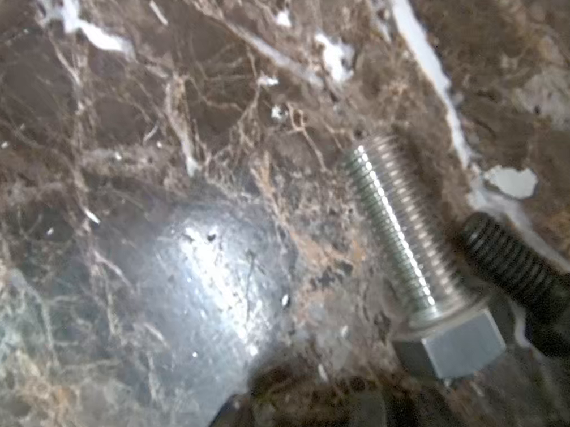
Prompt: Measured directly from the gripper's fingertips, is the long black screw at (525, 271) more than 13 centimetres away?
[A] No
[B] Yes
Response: A

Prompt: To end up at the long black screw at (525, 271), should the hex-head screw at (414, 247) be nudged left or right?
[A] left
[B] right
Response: B

